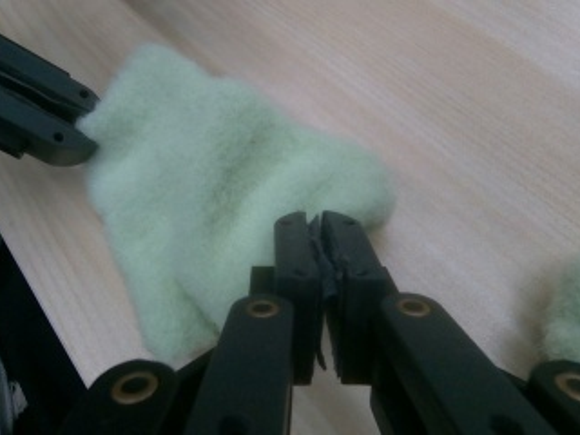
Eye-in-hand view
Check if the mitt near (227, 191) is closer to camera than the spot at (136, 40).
yes
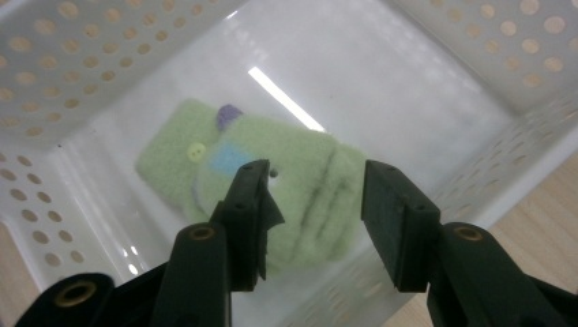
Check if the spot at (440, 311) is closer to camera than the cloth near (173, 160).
yes
